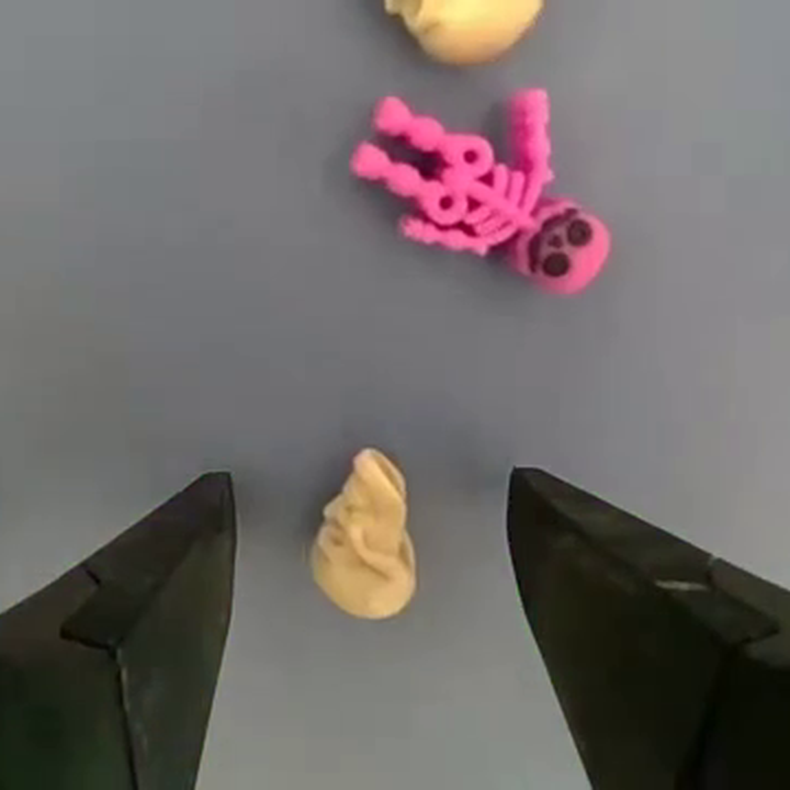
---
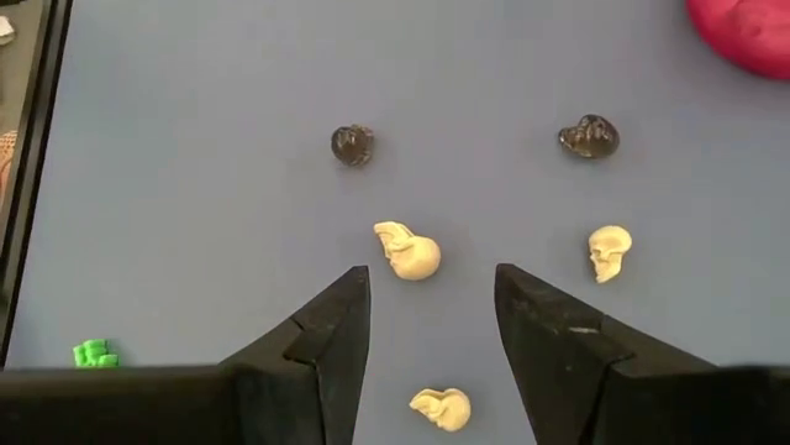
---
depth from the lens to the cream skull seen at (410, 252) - 18 centimetres.
